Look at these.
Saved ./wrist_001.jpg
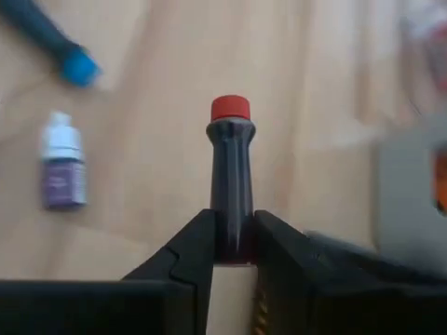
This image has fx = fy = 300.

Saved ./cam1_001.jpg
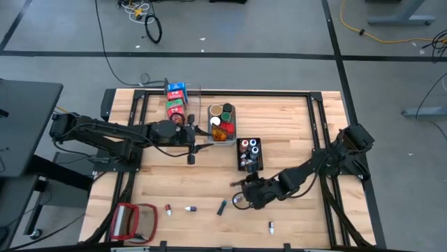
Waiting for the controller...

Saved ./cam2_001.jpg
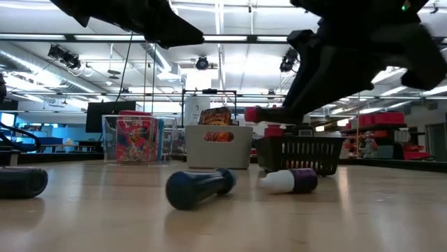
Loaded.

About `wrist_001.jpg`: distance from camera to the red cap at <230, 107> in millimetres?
about 116 millimetres
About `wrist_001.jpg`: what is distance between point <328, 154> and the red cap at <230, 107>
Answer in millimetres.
about 169 millimetres
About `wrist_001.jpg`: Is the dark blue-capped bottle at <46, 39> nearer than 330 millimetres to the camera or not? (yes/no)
yes
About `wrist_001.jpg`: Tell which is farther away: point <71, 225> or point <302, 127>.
point <302, 127>
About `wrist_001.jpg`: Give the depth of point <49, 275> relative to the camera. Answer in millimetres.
about 141 millimetres
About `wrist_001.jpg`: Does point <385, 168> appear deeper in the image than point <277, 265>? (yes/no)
yes
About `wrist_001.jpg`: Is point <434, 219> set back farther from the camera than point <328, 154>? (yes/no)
no
